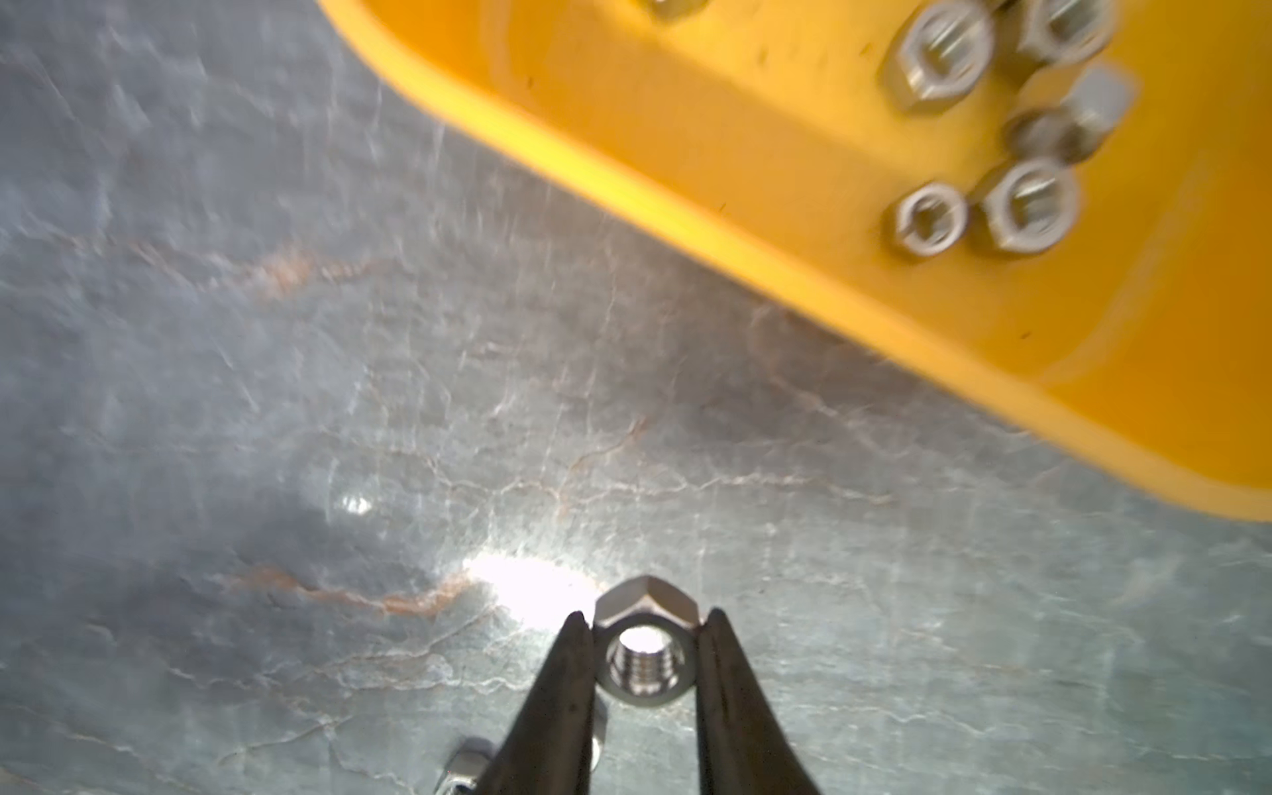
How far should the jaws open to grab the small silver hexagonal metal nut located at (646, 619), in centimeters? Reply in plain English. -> The small silver hexagonal metal nut located at (646, 619) is roughly 2.1 centimeters across.
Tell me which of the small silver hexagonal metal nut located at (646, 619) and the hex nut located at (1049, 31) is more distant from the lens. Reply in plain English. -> Seen from the camera, of the small silver hexagonal metal nut located at (646, 619) and the hex nut located at (1049, 31) the further one is the hex nut.
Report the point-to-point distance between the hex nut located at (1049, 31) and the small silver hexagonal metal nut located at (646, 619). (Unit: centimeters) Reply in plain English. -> The Euclidean distance from the hex nut located at (1049, 31) to the small silver hexagonal metal nut located at (646, 619) measures 18.0 centimeters.
